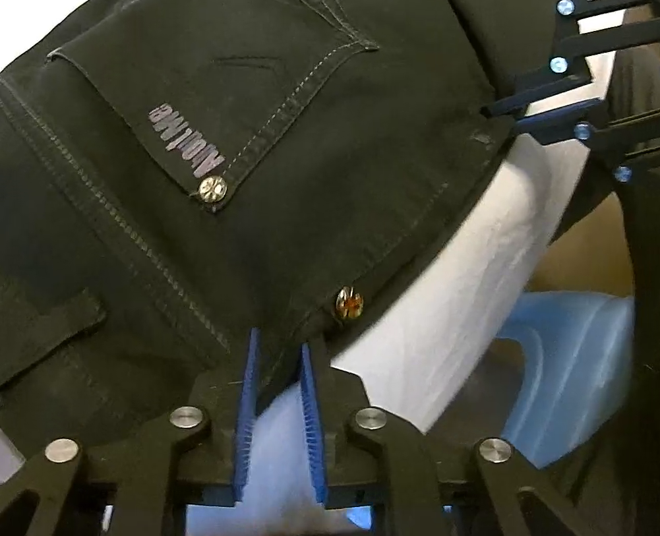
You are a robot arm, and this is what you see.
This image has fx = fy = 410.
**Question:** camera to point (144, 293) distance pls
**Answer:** ~13.7 centimeters.

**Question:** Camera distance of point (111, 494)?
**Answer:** ~6.1 centimeters.

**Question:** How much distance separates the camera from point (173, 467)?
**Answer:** ~6.4 centimeters.

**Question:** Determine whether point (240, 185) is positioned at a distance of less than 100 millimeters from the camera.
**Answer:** No.

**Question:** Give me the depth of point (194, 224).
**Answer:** ~14.9 centimeters.

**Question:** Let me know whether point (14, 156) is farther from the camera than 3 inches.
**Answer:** Yes.

